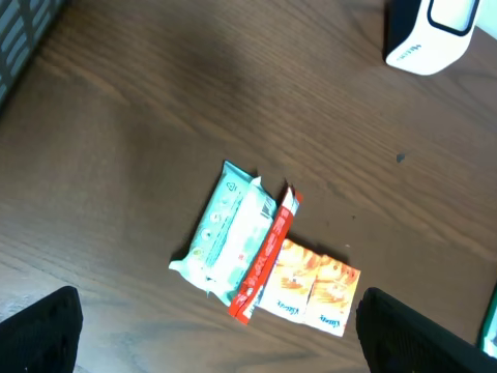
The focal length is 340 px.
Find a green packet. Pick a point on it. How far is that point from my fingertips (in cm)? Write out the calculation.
Where the fingertips would meet: at (213, 306), depth ≈ 9.5 cm
Green packet: at (238, 217), depth ≈ 33.8 cm
Forward = object depth - fingertip depth = 33.8 - 9.5 = 24.3 cm
Right of the fingertips ≈ 2.3 cm
Down from the fingertips ≈ -0.4 cm
Distance = sqrt(forward^2 + right^2 + down^2) = sqrt(24.3^2 + 2.3^2 + (-0.4)^2) = 24.4 cm
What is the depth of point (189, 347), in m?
0.33
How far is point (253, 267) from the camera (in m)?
0.33
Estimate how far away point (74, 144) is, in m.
0.32
